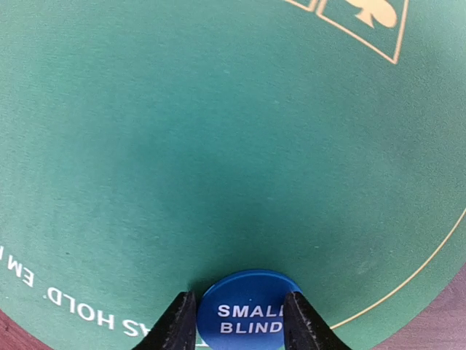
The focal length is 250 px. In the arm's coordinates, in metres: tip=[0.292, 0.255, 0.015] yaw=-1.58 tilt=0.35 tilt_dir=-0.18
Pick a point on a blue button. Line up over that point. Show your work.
Blue button: pixel (240, 313)
Where the gripper would land: (240, 305)
Gap right in the image ≈ 0.000 m
Gap up in the image ≈ -0.003 m
Image right, in the arm's axes = (cos(yaw), sin(yaw)) = (cos(-1.58), sin(-1.58)) = (-0.009, -1.000)
Image up, in the arm's axes = (-sin(yaw), cos(yaw)) = (1.000, -0.009)
Move = gap right × image right + gap up × image up = 0.000 × (-0.009, -1.000) + (-0.003) × (1.000, -0.009) = (-0.003, 0.000) m
New position = tip + move = (0.292, 0.255) + (-0.003, 0.000) = (0.289, 0.255) m
Length of the move = √((-0.003)² + 0.000²) = 0.003 m
Lined up already (within 0.02 m)? 0.003 < 0.02, so yes
